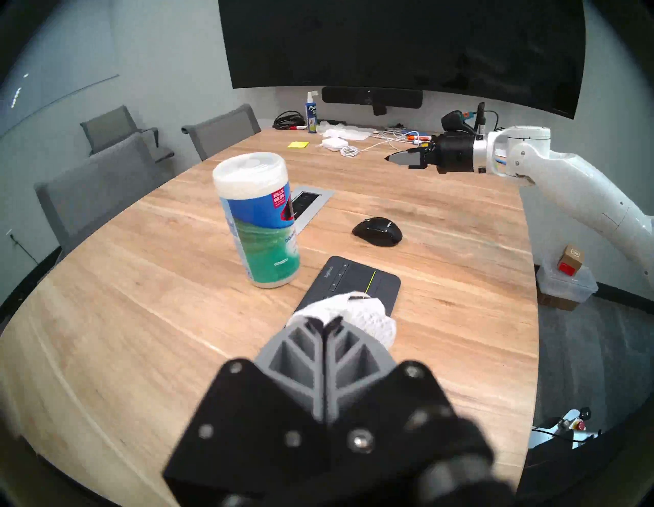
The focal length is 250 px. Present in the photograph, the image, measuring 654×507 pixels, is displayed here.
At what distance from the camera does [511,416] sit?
0.866ft

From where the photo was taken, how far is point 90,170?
2.380 feet

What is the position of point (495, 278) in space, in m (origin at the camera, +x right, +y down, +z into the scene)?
(0.322, 0.050, 0.442)

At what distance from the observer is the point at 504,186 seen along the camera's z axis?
28.30 inches

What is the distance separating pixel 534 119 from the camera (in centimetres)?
91.1

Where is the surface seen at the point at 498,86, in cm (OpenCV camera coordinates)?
(68.0, -64.9, 82.4)

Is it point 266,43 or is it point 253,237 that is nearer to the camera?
point 253,237

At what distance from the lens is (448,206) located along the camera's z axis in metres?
0.637

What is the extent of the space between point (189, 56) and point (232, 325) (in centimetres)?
191.3

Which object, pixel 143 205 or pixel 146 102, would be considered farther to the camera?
pixel 146 102

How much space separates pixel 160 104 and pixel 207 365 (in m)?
2.315

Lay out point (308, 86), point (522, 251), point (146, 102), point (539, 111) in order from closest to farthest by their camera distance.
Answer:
point (522, 251), point (539, 111), point (308, 86), point (146, 102)

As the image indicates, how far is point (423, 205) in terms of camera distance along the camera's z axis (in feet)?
2.109

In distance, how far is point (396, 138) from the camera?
3.565 ft

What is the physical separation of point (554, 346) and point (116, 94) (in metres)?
3.676

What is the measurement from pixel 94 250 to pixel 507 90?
1.488m

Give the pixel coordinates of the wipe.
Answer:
(357, 311)

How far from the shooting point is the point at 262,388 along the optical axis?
69 mm
